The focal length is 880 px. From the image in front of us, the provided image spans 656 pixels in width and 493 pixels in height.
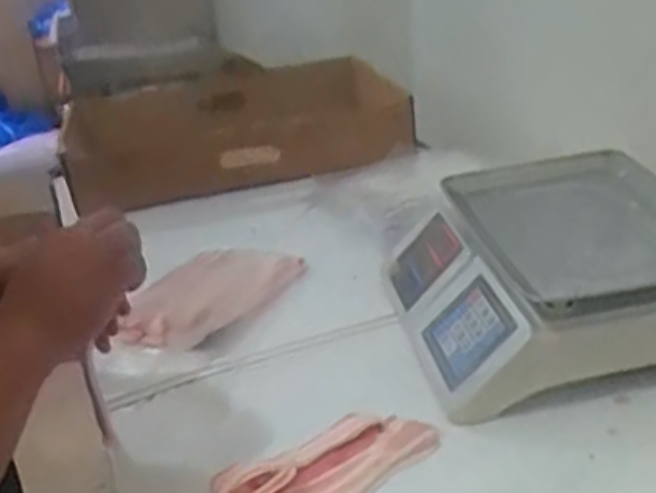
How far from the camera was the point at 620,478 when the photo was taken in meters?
0.714

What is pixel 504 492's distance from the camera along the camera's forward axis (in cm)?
71.1

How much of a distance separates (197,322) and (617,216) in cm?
51.1

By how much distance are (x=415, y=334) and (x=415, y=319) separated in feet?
0.070

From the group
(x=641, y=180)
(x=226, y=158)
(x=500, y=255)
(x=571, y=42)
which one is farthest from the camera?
(x=571, y=42)

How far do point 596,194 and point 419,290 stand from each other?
23.2 cm

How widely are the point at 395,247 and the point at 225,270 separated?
8.75 inches

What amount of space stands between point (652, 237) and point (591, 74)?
1.248m

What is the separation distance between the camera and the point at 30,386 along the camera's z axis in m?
0.680

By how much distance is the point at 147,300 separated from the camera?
110.1cm

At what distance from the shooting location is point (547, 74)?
1.989m

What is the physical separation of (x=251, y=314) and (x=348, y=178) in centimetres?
41.3

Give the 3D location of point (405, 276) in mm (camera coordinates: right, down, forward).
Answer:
(92, 36, 1028)

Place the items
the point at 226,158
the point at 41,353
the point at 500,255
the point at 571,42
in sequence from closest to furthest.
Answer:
the point at 41,353, the point at 500,255, the point at 226,158, the point at 571,42

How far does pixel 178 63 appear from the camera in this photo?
203.3 centimetres

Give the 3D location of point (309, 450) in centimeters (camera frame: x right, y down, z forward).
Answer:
(-1.7, 18.3, 79.1)

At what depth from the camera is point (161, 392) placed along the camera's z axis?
956 millimetres

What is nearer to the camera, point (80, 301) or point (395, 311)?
point (80, 301)

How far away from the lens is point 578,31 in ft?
6.490

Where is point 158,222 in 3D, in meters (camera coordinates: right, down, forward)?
(-0.276, -0.039, 1.444)

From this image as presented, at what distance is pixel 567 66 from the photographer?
6.570 feet

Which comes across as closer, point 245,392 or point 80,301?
point 80,301

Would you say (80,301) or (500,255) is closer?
(80,301)
